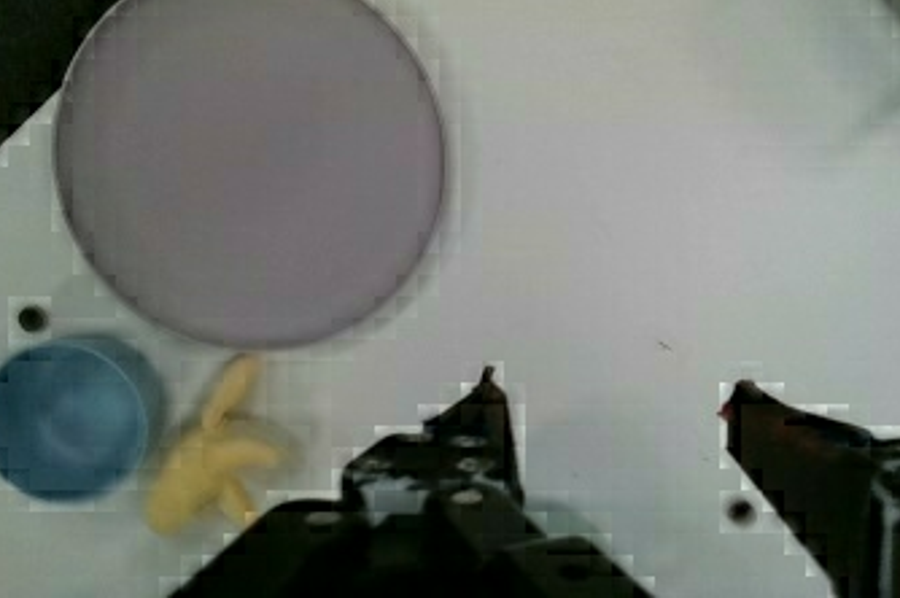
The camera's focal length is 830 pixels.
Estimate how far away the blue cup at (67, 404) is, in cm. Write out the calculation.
Actual size ≈ 10.1 cm
Edges: (38, 345), (110, 490)
Size in the image = √((110 − 38)² + (490 − 345)²) = 162 px
Depth = focal length × actual size ÷ size in the image = 830 × 10.1 ÷ 162 = 51.7 cm
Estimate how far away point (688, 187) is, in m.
0.54
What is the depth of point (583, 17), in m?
0.55
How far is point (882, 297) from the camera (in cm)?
53.9
